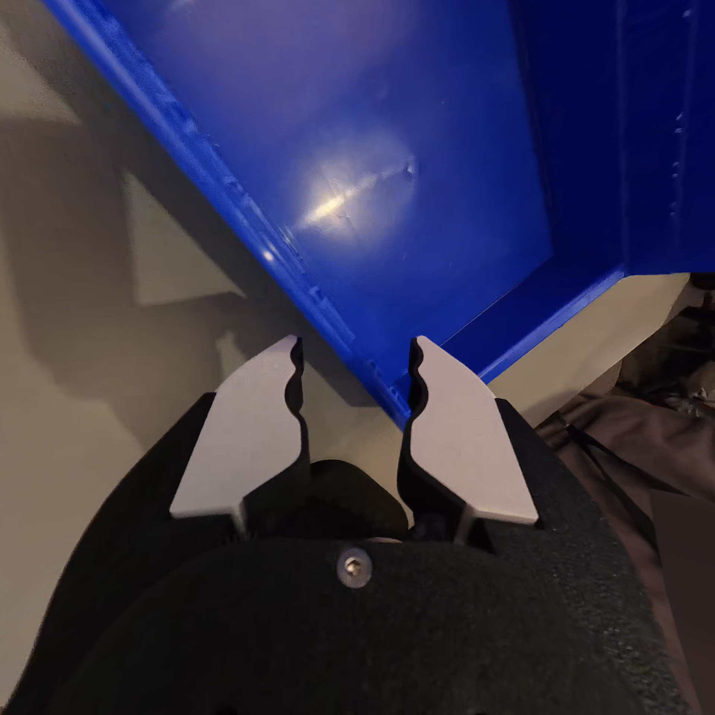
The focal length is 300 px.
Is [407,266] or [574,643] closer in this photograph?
[574,643]

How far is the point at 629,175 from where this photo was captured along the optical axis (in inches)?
7.25

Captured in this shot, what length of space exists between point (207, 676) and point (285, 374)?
2.84 inches

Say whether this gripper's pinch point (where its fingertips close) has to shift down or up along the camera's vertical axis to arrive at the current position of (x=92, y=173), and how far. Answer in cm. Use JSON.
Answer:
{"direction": "up", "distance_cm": 7.8}

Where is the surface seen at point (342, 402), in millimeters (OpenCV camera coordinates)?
(-13, 38, 252)

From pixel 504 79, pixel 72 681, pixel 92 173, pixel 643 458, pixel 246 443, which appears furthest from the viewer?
pixel 643 458

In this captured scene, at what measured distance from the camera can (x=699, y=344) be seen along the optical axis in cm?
170.9

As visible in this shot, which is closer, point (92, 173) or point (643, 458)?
point (92, 173)

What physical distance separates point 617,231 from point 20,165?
0.340 meters

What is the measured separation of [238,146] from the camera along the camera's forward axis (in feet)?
0.509

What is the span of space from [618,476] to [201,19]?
20.31 inches

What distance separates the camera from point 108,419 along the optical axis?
191 mm

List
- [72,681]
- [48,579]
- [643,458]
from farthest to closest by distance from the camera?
[643,458], [48,579], [72,681]

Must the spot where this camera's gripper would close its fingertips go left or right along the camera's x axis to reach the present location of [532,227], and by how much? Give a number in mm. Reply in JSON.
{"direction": "right", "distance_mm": 141}

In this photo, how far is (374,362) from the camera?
0.244 meters

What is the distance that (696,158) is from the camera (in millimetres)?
157

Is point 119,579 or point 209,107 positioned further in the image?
point 209,107

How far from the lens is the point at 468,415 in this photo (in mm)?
86

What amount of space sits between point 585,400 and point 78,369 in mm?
539

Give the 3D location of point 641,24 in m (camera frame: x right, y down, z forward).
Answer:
(0.132, -0.156, 0.140)

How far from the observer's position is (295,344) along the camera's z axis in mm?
118

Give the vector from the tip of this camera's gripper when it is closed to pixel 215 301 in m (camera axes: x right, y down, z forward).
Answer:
(-0.086, -0.027, 0.039)

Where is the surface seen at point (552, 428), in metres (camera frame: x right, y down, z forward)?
(0.256, 0.093, 0.393)

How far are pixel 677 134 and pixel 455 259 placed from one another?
12.4 cm

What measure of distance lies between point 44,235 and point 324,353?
16.0cm

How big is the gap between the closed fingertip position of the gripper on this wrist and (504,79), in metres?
0.191

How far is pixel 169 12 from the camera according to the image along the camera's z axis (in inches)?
5.02
